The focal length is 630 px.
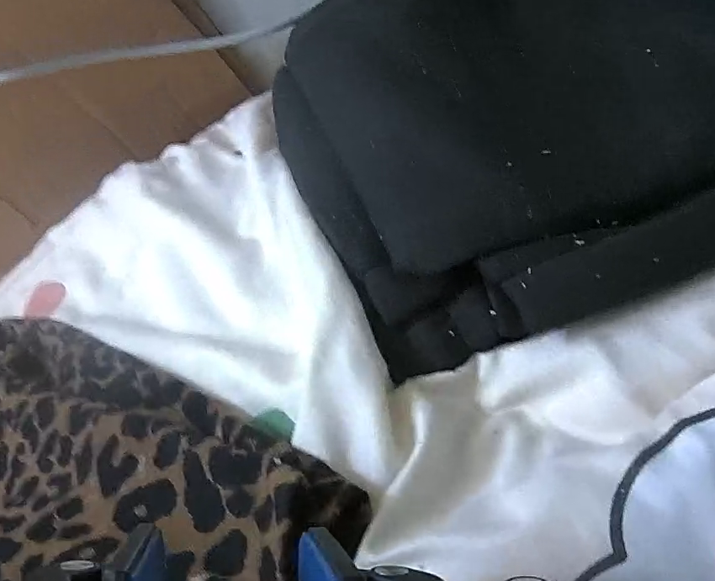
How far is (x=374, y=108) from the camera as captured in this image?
0.28 m

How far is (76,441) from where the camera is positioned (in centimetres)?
25.7

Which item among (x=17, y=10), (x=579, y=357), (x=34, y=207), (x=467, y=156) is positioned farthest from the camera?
(x=34, y=207)

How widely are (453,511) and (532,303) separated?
0.07 m

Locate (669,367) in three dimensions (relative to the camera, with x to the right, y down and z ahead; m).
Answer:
(0.105, 0.021, 0.189)

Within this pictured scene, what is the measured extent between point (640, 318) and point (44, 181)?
1.449 feet

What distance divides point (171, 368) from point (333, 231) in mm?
102

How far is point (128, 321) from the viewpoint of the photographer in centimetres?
32.9

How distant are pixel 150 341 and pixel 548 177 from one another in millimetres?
208

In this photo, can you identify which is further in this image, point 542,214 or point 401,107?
point 401,107

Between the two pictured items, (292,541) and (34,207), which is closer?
(292,541)

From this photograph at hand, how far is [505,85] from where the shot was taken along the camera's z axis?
9.81 inches

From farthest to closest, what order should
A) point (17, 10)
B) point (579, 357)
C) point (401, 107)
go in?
point (17, 10)
point (401, 107)
point (579, 357)

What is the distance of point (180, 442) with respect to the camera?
0.23 meters

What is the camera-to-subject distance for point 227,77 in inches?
16.95

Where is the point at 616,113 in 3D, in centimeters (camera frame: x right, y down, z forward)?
(10.0, -7.0, 21.9)

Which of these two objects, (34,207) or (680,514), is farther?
(34,207)

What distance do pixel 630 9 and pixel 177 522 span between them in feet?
0.96

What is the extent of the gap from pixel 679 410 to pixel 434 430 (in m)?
0.08

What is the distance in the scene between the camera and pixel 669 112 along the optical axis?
0.685 feet

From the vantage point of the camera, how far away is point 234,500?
0.20 m

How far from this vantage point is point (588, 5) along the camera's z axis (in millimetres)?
258

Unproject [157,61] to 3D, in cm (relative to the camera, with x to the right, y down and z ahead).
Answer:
(-13.3, -16.7, 40.7)
